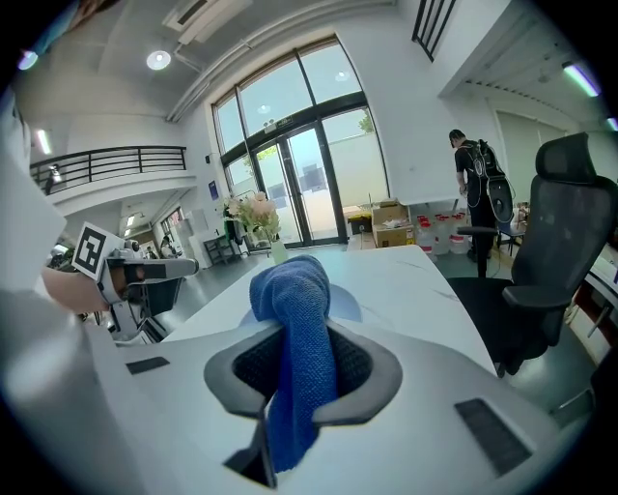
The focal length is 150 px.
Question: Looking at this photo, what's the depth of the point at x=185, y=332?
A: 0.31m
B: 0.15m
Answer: A: 0.31m

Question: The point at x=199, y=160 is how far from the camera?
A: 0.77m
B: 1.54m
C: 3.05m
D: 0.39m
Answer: C: 3.05m

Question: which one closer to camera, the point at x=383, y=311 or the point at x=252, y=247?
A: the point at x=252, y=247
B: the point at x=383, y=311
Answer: B: the point at x=383, y=311

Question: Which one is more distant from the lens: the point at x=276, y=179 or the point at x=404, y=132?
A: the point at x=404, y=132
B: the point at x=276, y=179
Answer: B: the point at x=276, y=179

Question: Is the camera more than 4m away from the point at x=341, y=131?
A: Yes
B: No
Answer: B: No

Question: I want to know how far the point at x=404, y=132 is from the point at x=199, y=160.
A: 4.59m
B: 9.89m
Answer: A: 4.59m

